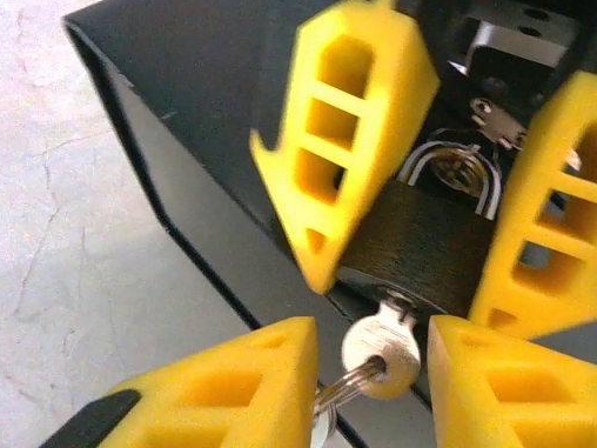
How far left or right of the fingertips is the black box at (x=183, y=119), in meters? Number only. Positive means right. -0.052
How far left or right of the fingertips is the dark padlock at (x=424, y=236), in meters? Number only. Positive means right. 0.011
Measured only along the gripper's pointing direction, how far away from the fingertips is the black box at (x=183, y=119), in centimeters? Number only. 5.2
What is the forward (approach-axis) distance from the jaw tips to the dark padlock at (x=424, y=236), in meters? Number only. 0.012
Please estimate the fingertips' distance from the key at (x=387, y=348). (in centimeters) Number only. 0.4
